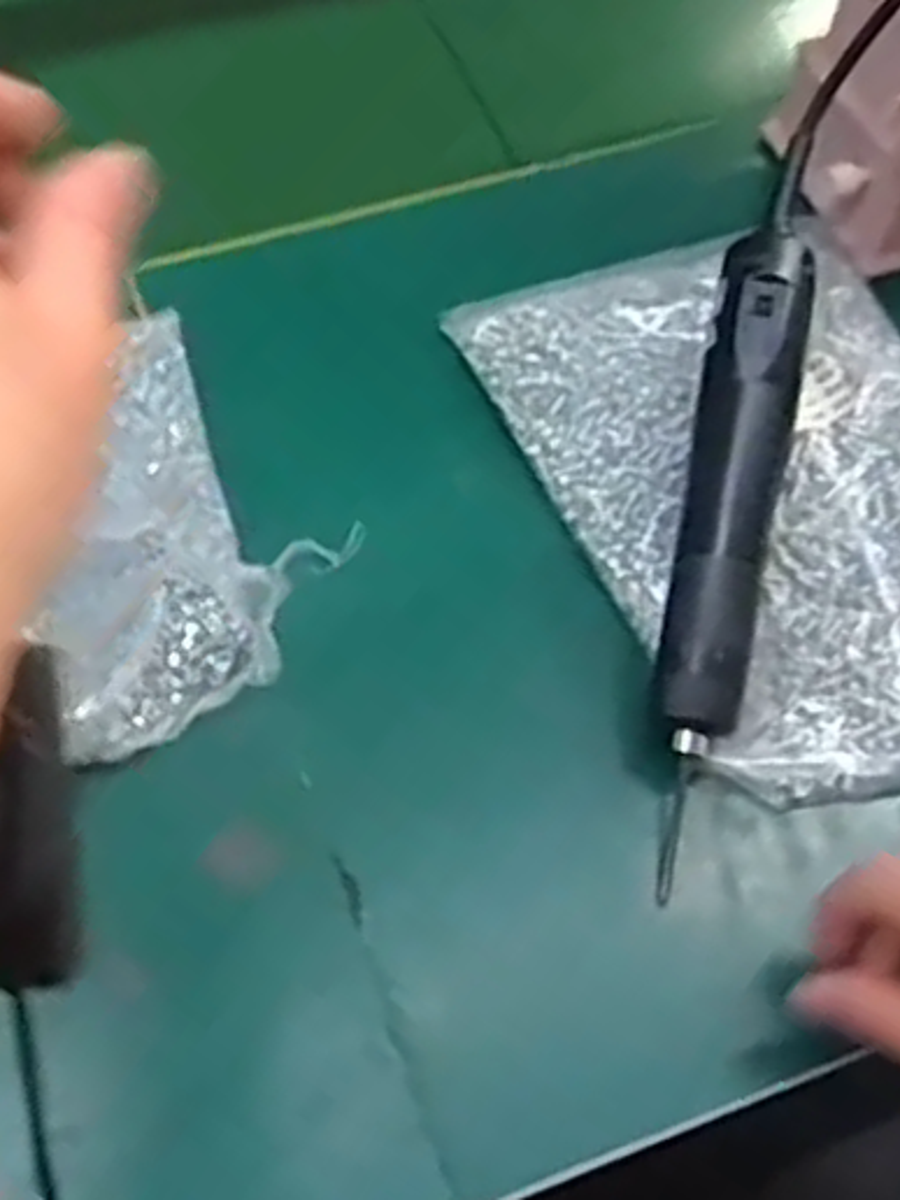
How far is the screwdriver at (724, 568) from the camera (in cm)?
51.4
